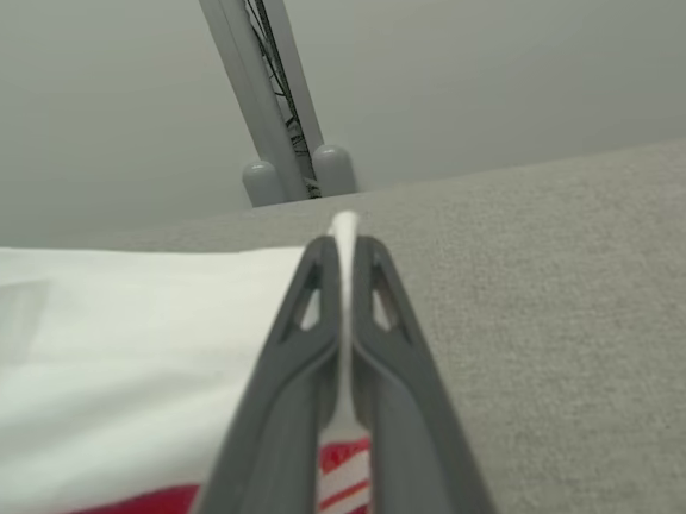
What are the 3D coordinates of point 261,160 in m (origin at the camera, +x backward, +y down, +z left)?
(-0.602, -0.102, 0.085)

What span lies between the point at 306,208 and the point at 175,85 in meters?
0.296

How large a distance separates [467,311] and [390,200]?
10.1cm

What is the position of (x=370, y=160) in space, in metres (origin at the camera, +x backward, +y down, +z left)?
(-0.607, -0.103, -0.029)

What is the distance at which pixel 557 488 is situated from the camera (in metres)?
0.153

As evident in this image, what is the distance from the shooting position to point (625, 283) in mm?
204

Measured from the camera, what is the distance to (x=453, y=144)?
58.8 cm

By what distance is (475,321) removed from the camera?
0.674 ft

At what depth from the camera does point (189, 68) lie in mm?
543

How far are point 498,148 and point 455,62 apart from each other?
10.3cm

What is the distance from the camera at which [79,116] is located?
0.580m

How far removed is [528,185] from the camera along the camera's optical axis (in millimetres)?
278

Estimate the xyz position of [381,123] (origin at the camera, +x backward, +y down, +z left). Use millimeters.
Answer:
(-579, -136, -39)

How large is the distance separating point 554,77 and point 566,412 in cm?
44.5

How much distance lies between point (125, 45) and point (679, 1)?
0.496 meters

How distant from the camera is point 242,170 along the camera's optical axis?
0.611 meters

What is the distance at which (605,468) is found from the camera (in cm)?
15.5

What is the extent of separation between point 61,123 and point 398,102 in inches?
13.38
